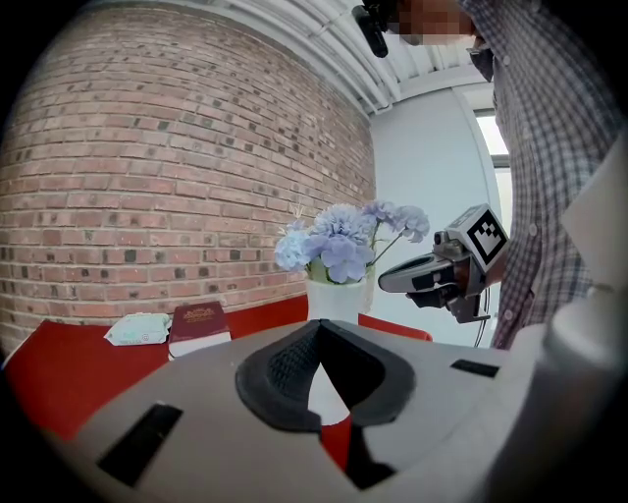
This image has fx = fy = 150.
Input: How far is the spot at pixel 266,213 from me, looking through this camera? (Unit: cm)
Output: 62.8 cm
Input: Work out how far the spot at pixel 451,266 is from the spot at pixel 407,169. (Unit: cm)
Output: 153.3 cm
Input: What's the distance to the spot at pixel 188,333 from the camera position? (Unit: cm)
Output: 26.1 cm
